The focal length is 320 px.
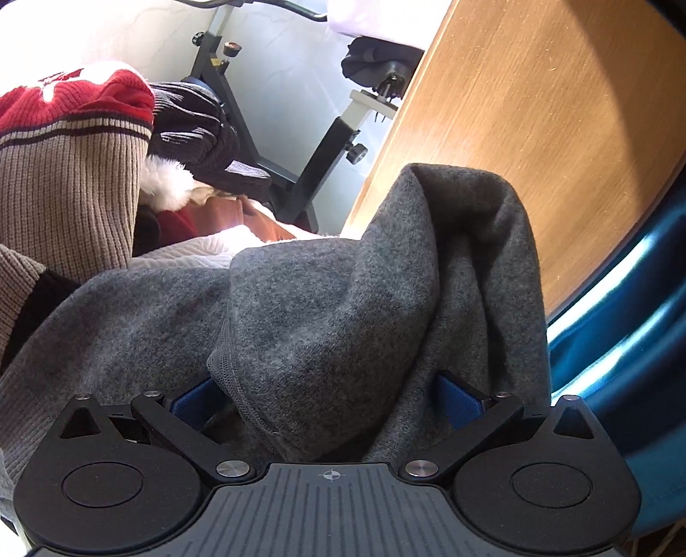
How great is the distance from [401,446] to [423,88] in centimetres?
35.9

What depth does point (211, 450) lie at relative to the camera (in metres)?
0.06

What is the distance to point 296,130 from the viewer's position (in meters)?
1.07

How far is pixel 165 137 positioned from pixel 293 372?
287mm

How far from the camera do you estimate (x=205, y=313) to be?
15.1 cm

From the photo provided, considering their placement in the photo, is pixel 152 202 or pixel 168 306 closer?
pixel 168 306

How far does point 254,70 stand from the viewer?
1012 millimetres

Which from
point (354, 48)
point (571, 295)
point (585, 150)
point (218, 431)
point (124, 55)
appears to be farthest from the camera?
point (124, 55)

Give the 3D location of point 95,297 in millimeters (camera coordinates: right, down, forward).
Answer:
(-128, 2, 143)

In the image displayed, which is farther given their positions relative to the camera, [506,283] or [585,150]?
[585,150]

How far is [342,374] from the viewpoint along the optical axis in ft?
0.38

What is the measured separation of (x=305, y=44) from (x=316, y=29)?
72mm

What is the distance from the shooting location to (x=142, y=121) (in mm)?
194

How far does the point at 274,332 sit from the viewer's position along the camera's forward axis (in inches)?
4.93

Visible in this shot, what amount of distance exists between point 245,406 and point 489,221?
0.16 m

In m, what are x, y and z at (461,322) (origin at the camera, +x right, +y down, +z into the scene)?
(0.062, 0.013, 0.141)

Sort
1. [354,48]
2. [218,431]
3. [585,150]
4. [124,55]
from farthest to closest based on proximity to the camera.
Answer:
[124,55]
[354,48]
[585,150]
[218,431]

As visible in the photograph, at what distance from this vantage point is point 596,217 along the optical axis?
260 mm

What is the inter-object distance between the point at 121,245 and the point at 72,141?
0.286 feet

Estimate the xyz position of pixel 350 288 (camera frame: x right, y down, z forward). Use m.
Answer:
(0.009, -0.003, 0.136)

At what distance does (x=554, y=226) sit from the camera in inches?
11.76

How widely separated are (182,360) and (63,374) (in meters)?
0.08

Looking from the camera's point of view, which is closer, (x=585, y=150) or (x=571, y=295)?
(x=585, y=150)
